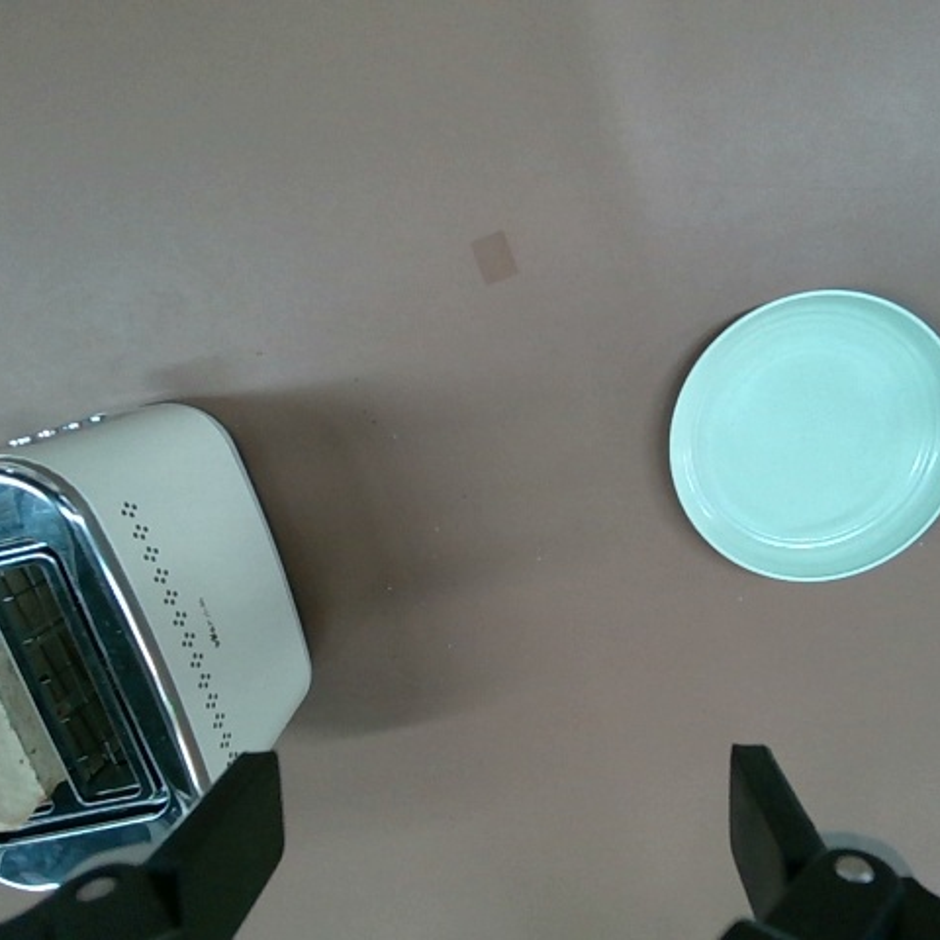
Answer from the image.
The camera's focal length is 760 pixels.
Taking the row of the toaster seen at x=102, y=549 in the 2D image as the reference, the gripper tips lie below it.
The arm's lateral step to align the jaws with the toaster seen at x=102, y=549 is 21.8 cm to the left.
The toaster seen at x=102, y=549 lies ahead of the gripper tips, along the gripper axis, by 21.3 cm.
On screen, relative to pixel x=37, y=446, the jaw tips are lower.
